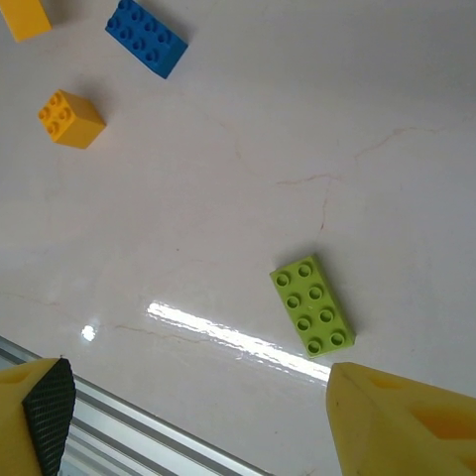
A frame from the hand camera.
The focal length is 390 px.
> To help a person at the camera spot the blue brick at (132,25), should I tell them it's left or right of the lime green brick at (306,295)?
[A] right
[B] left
[B]
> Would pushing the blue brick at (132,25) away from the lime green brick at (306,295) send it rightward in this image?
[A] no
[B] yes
[A]
